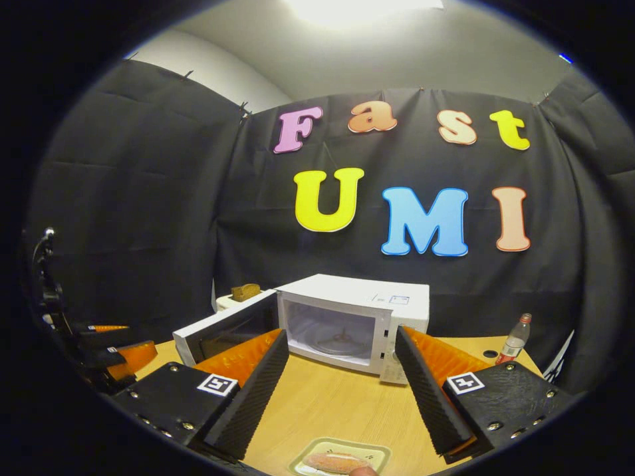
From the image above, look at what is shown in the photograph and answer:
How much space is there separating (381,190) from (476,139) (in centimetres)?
53.5

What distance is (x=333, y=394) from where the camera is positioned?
37.5 centimetres

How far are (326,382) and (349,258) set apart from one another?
56.6 centimetres

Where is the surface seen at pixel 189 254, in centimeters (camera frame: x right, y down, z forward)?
(-71.5, 9.6, 103.0)

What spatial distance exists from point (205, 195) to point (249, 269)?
56.0 centimetres

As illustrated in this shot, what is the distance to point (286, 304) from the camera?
594 mm

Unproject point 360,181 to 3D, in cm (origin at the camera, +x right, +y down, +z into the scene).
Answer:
(18.1, -27.8, 86.7)

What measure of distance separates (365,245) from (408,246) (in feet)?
0.581

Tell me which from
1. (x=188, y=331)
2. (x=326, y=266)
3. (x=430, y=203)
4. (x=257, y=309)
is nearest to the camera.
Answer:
(x=188, y=331)

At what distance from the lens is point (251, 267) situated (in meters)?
1.048

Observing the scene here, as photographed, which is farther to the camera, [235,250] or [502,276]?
[235,250]

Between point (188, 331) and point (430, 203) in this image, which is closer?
point (188, 331)

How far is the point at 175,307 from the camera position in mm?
959

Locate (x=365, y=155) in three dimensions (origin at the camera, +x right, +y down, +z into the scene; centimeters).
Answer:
(20.4, -42.0, 86.2)

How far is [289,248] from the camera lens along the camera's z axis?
3.259 feet

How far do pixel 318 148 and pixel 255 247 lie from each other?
0.641 meters

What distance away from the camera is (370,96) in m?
0.870

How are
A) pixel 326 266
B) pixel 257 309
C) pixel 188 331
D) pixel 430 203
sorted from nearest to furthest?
pixel 188 331 → pixel 257 309 → pixel 430 203 → pixel 326 266

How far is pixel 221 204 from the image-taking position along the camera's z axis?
1.163m

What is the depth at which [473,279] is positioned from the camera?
639 mm

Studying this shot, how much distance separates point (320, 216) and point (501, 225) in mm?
775

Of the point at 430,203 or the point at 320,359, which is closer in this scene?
the point at 320,359

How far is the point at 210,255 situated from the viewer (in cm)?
107.8
